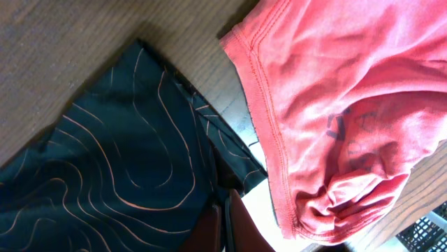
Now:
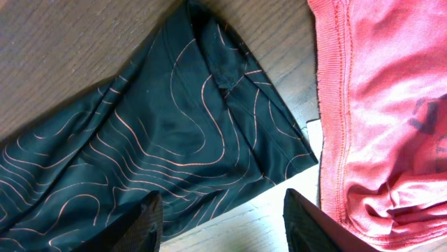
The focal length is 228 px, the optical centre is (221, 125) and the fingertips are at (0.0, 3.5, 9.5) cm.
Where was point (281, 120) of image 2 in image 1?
[231, 144]
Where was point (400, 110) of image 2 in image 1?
[317, 126]
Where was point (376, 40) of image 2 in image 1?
[284, 77]
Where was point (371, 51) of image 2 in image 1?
[282, 85]
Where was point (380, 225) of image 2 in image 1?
[324, 223]
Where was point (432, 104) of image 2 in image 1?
[339, 118]
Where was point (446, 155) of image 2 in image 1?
[354, 156]
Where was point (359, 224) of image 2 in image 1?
[308, 225]
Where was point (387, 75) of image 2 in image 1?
[298, 102]
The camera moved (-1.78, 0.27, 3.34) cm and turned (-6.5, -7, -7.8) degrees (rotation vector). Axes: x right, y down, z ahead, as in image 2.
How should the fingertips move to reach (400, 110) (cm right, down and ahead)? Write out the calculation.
In image 1: (317, 126)
Lens distortion: small
Corrected for the turn = (317, 126) rotated by (6.5, 7, 7.8) degrees = (353, 115)
Parallax in x = 353 - 400 = -47 px
Pixels from centre = 353 - 221 = 132 px
Depth = (focal length * move right - pixels from centre * move ahead) / parallax = (228 * (-1.78) - 132 * 3.34) / (-47) = (-405.84 - 440.88) / (-47) = -846.72 / (-47) = 18.0 cm
Right of the camera ≈ 14.4 cm
Down from the camera ≈ -1.1 cm
Offset = (right, down, depth) - fingertips = (14.4, -1.1, 18.0) - (0.0, 3.5, 9.5) = (14.4, -4.6, 8.5) cm
Between the fingers? no
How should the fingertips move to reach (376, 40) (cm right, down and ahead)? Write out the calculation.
In image 1: (284, 77)
Lens distortion: small
Corrected for the turn = (284, 77) rotated by (6.5, 7, 7.8) degrees = (326, 58)
Parallax in x = 326 - 376 = -50 px
Pixels from centre = 326 - 221 = 105 px
Depth = (focal length * move right - pixels from centre * move ahead) / parallax = (228 * (-1.78) - 105 * 3.34) / (-50) = (-405.84 - 350.7) / (-50) = -756.54 / (-50) = 15.1 cm
Right of the camera ≈ 10.5 cm
Down from the camera ≈ -5.7 cm
Offset = (right, down, depth) - fingertips = (10.5, -5.7, 15.1) - (0.0, 3.5, 9.5) = (10.5, -9.2, 5.6) cm
Between the fingers? no
